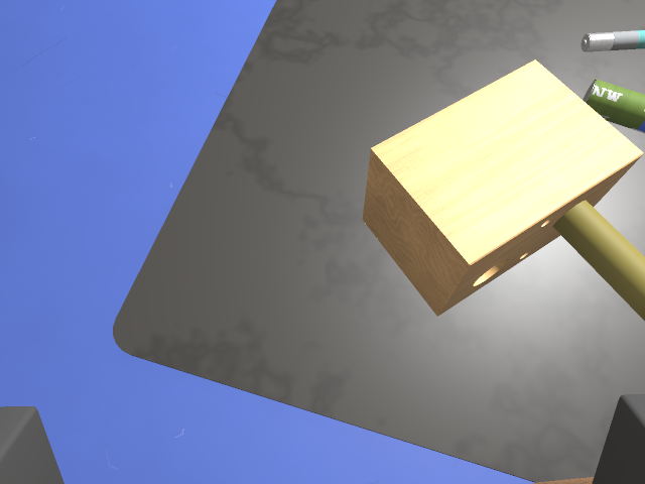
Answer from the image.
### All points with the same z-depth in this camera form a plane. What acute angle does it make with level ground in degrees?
roughly 27 deg

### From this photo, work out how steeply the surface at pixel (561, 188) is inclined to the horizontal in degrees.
roughly 0 deg

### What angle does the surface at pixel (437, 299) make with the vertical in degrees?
roughly 0 deg

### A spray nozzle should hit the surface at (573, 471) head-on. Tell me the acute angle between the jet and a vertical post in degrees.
roughly 0 deg

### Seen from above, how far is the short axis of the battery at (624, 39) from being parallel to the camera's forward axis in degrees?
roughly 4 deg

